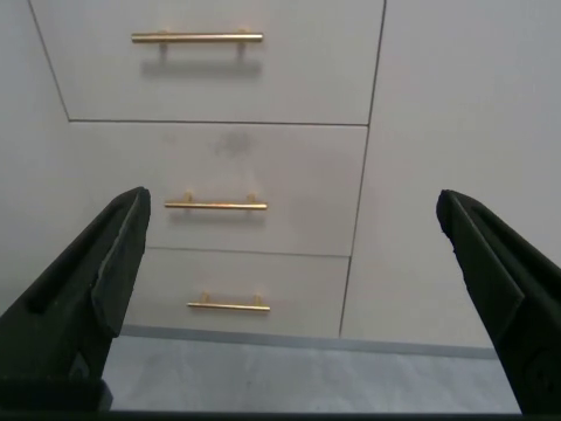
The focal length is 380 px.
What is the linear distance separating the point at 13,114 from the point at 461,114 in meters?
0.58

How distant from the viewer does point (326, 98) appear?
452 millimetres

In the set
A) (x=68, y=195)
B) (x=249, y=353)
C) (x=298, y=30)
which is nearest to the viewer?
(x=298, y=30)

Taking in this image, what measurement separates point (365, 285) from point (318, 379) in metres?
0.25

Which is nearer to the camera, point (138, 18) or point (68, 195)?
point (138, 18)

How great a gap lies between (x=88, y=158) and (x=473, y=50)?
50.3cm

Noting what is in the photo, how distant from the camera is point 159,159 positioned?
0.52m

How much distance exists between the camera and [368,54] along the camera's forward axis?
41.9 cm

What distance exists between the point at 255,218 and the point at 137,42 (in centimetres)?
27.6

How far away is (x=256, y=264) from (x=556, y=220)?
439mm

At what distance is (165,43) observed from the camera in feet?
1.34

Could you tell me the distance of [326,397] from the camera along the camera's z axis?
28.51 inches

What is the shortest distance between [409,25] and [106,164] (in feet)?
1.39

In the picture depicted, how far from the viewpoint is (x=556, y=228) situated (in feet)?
1.78

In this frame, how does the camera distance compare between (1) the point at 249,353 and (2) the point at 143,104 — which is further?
(1) the point at 249,353

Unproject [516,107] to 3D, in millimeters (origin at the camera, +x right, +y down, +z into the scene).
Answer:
(271, -119, 443)

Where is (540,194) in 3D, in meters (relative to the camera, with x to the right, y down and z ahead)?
(0.345, -0.021, 0.511)

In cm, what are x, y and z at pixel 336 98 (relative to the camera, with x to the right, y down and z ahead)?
(6.5, -13.2, 45.1)

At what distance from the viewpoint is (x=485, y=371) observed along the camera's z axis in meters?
0.75

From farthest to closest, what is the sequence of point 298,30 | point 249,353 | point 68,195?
point 249,353, point 68,195, point 298,30

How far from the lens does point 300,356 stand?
2.581 feet

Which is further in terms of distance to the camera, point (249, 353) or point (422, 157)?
point (249, 353)

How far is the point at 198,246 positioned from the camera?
1.992ft
